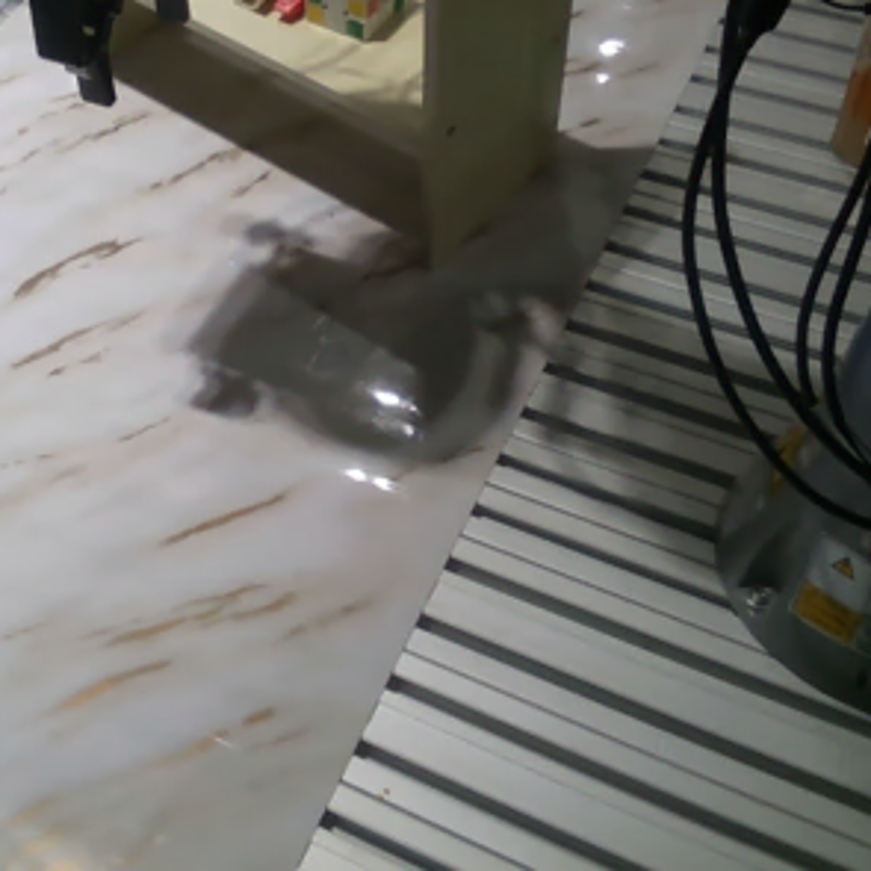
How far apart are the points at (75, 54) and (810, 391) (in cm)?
44.2
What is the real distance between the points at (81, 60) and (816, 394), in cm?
44.1
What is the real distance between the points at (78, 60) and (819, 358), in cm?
43.8
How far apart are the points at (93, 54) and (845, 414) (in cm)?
45.4
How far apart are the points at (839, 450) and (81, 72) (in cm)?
46.9
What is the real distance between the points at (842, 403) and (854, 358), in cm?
2.4
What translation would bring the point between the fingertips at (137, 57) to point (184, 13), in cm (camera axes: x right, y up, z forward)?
2.8, 3.1, 1.6
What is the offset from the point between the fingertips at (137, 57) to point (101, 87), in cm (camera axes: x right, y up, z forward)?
-1.6, -2.6, -4.1
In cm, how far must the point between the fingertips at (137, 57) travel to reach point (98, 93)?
5.4
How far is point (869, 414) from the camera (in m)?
0.687
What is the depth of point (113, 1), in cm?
76.5
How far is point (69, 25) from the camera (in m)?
0.742
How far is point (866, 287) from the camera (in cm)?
71.3
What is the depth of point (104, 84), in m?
0.799
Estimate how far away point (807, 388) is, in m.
0.738
